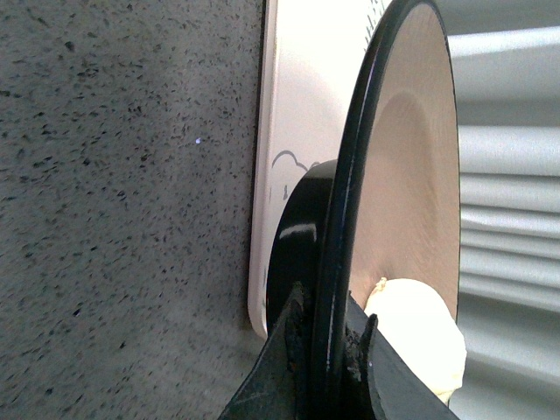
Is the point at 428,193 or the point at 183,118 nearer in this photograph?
the point at 183,118

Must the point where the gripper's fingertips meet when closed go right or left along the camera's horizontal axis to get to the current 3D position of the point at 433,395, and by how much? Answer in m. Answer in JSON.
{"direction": "right", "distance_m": 0.019}

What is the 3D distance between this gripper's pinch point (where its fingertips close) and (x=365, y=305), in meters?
0.090

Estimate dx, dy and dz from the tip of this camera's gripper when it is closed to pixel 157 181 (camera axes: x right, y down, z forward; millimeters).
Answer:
(-61, -37, 50)

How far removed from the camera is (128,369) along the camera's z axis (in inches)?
5.74

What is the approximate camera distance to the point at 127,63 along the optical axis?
0.431ft

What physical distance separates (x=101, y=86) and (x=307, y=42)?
0.553 ft

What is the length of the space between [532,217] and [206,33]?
15.75 inches

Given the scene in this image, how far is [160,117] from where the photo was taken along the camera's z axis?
14.8 cm

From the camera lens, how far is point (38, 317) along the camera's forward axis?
0.367ft

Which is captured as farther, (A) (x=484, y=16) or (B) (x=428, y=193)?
(A) (x=484, y=16)

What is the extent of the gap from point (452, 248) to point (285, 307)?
19.8 cm

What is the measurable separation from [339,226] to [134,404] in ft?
0.450

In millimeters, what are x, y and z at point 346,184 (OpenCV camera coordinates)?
(13, -6, 70)

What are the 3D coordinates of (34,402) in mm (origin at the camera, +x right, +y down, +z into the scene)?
(-81, 62, 114)

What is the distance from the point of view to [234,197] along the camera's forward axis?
20.0 cm

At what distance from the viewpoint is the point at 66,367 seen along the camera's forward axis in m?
0.122

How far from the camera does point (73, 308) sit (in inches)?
4.80

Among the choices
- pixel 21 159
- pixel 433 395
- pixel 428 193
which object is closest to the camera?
pixel 433 395

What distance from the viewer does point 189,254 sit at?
17.2 centimetres

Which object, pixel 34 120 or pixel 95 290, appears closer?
pixel 34 120

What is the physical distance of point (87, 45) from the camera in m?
0.117

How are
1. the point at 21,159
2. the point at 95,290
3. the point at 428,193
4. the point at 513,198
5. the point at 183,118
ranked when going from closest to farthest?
the point at 21,159 → the point at 95,290 → the point at 183,118 → the point at 428,193 → the point at 513,198

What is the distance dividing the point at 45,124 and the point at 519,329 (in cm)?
51.5

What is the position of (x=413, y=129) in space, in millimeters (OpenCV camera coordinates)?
(68, -44, 179)

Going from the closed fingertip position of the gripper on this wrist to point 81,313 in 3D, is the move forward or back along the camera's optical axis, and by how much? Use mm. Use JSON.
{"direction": "forward", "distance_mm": 25}

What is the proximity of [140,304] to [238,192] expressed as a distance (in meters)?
0.083
